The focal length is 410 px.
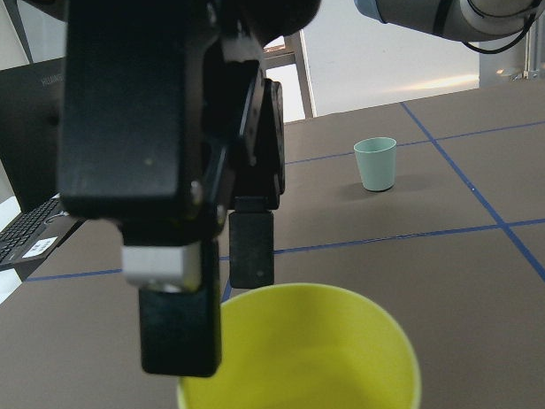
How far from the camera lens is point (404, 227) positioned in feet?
2.122

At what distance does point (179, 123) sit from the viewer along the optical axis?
96 millimetres

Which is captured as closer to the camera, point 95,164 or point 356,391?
point 95,164

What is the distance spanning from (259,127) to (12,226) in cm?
130.8

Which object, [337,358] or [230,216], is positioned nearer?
[337,358]

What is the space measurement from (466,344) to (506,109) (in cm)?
83.8

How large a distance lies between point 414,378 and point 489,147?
2.765 ft

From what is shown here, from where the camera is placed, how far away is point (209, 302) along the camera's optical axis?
12.3cm

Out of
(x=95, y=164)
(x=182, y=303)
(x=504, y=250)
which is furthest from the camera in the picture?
(x=504, y=250)

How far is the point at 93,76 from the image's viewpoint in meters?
0.099

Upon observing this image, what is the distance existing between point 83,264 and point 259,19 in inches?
27.73

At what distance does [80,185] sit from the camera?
3.72 inches

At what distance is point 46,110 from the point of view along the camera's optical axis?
1.058 m

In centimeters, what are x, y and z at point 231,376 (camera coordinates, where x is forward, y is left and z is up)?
(16.8, 1.7, -7.1)

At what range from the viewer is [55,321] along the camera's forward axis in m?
0.603

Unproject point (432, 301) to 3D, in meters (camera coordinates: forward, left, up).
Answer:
(0.490, -0.190, -0.115)

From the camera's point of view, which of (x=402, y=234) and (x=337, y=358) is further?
(x=402, y=234)

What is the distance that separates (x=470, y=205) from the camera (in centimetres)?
66.5

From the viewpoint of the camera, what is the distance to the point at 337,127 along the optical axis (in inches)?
46.91

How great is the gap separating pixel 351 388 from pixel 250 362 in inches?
1.76

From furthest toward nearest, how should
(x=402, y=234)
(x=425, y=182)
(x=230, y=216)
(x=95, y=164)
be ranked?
(x=425, y=182), (x=402, y=234), (x=230, y=216), (x=95, y=164)

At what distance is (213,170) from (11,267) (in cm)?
110.3

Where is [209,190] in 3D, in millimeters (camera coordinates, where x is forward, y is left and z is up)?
(111, 17, 4)
